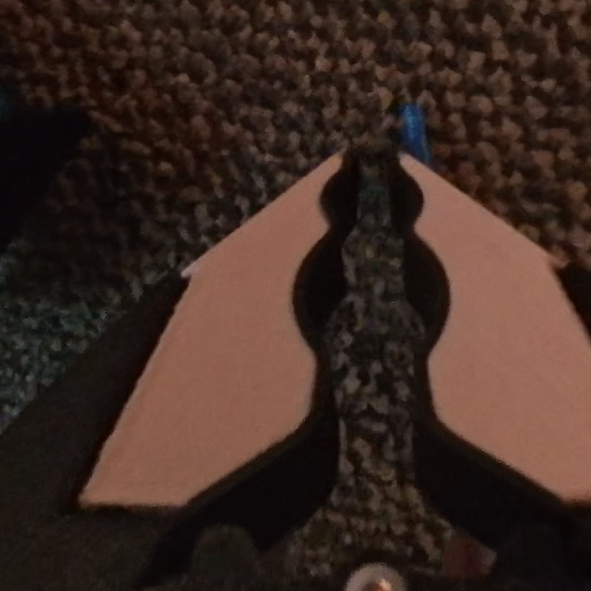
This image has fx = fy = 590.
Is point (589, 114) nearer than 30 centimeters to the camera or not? Yes.
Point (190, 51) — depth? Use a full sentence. Point (190, 51) lies at roughly 16 centimeters from the camera.
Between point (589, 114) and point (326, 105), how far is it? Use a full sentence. distance from point (326, 105) to point (589, 114) is roughly 7 centimeters
